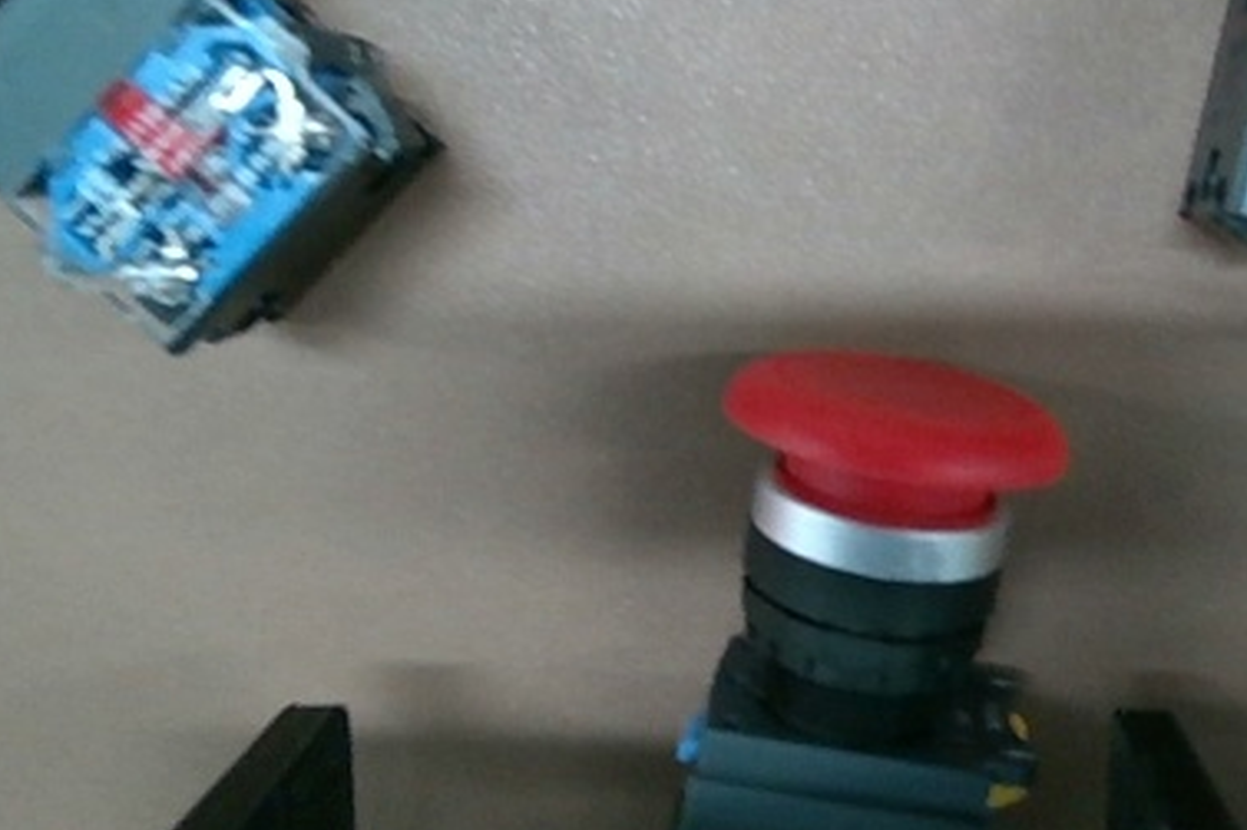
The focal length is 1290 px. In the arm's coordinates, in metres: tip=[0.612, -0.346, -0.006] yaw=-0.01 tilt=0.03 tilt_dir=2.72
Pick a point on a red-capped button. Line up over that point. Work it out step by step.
Red-capped button: pixel (911, 444)
Spot straight below the gripper: (733, 737)
Offset right in the image ~ 0.023 m
Offset up in the image ~ 0.044 m
Image right, in the arm's axes = (cos(yaw), sin(yaw)) = (cos(-0.01), sin(-0.01)) = (1.000, -0.010)
Image up, in the arm's axes = (-sin(yaw), cos(yaw)) = (0.010, 1.000)
Move = offset right * image right + offset up * image up = 0.023 * (1.000, -0.010) + 0.044 * (0.010, 1.000) = (0.023, 0.044) m
New position = tip + move = (0.612, -0.346) + (0.023, 0.044) = (0.635, -0.302) m
Length of the move = sqrt(0.023**2 + 0.044**2) = 0.050 m
Lined up before the move (within 0.02 m)? 0.050 >= 0.02, so no
